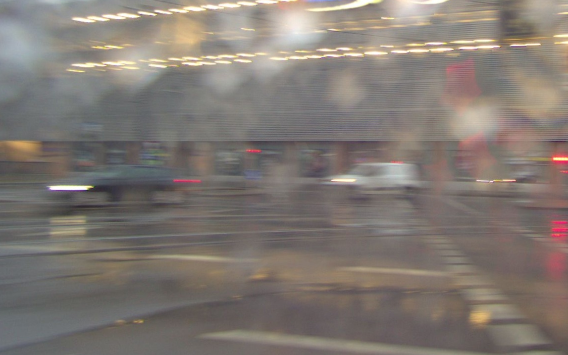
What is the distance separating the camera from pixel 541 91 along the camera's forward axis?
4161 cm

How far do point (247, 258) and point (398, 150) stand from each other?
26328 millimetres

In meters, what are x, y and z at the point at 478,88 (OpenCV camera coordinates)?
(18.47, -8.12, 44.19)

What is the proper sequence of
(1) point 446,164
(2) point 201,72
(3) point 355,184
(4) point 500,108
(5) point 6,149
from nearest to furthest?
(3) point 355,184 → (4) point 500,108 → (1) point 446,164 → (2) point 201,72 → (5) point 6,149

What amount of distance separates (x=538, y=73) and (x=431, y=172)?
43.5 feet

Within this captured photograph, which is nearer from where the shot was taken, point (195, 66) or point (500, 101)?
point (500, 101)

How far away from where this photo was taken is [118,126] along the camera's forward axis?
64190mm

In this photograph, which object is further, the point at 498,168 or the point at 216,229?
the point at 498,168

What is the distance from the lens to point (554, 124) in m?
41.1

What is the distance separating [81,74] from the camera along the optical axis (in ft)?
220

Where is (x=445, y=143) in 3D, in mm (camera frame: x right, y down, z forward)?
(15877, -3167, 46242)

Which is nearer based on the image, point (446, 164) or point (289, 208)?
point (289, 208)

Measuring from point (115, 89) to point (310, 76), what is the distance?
26.3 meters

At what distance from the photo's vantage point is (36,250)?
8.22m

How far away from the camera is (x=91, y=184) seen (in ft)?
58.1

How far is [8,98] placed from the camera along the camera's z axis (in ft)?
242

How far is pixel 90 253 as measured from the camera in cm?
811

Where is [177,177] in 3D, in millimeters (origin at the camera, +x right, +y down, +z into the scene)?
(-3989, -34, 19470)

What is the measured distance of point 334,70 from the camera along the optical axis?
5108cm

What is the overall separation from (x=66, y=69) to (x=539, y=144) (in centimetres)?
6423

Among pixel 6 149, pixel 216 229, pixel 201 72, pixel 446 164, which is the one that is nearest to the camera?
pixel 216 229

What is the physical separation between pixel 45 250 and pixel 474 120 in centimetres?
3438

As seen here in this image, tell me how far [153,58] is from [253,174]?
48826mm
